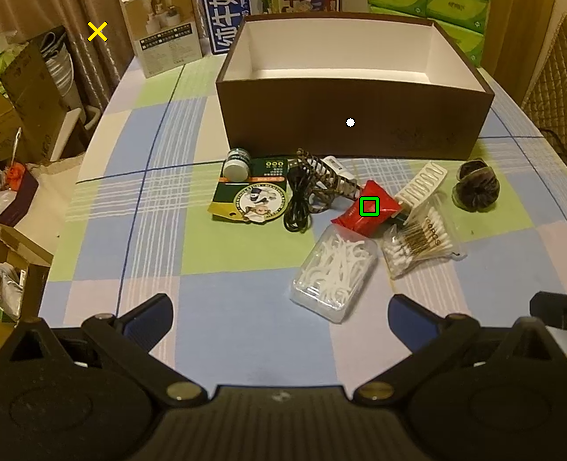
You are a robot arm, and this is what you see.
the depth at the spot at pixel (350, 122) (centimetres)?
37.6
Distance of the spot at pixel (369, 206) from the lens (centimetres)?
32.6
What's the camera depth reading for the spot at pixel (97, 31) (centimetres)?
119.3
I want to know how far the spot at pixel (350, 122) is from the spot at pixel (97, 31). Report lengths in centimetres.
153.1
